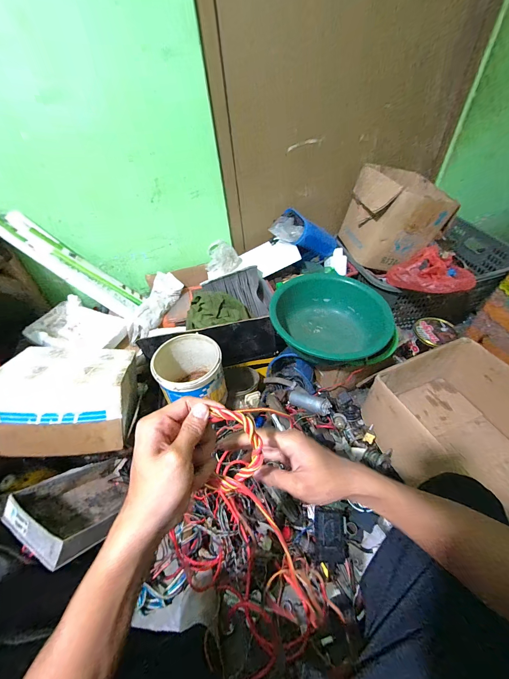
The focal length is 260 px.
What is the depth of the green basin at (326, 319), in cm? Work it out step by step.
Endpoints: (269, 317), (394, 318)
True size ~ 40.5 cm
Size in the image = sqrt((394 - 269)**2 + (318 - 317)**2) = 125 px
Depth = focal length * true size / size in the image = 260 * 40.5 / 125 = 84.2 cm
